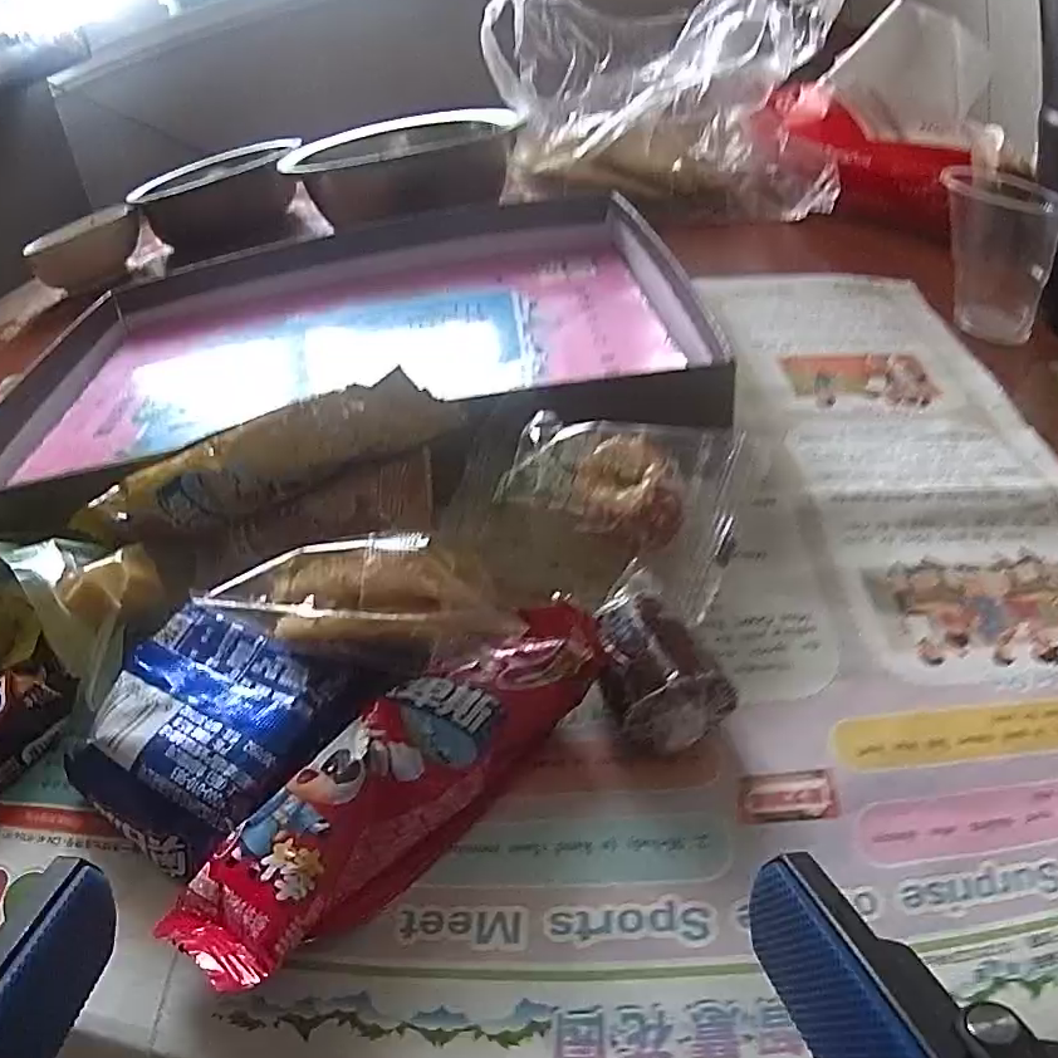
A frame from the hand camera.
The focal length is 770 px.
If this photo were mirrored left-to-right, would the red snack packet at 407,778 then appear to the right of the plastic cup at 1000,216?
Answer: Yes
Which of the plastic cup at 1000,216 or the red snack packet at 407,778 sits with a smaller gap to the image's upper border?
Answer: The plastic cup
Suppose a light puff of air blows the plastic cup at 1000,216 slightly toward the camera's right. Do the plastic cup at 1000,216 and the red snack packet at 407,778 end up further apart or closer together?
Answer: Further apart
